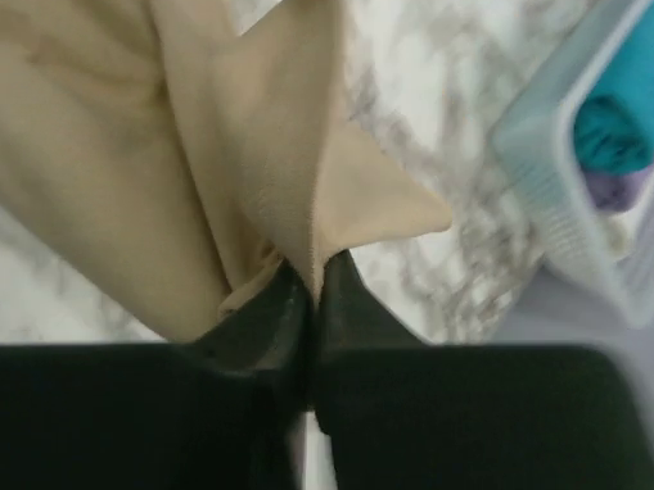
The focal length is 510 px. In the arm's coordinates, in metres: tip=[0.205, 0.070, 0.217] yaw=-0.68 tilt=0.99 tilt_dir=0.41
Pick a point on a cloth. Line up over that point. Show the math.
Cloth: pixel (635, 103)
Where the gripper would land: (161, 215)
Offset right in the picture ≈ 0.359 m
Offset up in the picture ≈ 0.078 m
Picture right, in the arm's axes = (cos(yaw), sin(yaw)) = (cos(-0.68), sin(-0.68)) = (0.778, -0.629)
Picture up, in the arm's axes = (-sin(yaw), cos(yaw)) = (0.629, 0.778)
Move = offset right × picture right + offset up × picture up = 0.359 × (0.778, -0.629) + 0.078 × (0.629, 0.778) = (0.328, -0.165) m
New position = tip + move = (0.205, 0.070) + (0.328, -0.165) = (0.533, -0.095) m
Distance to move = √(0.328² + (-0.165)²) = 0.367 m
Lined up before moving (within 0.02 m)? 0.367 ≥ 0.02, so no
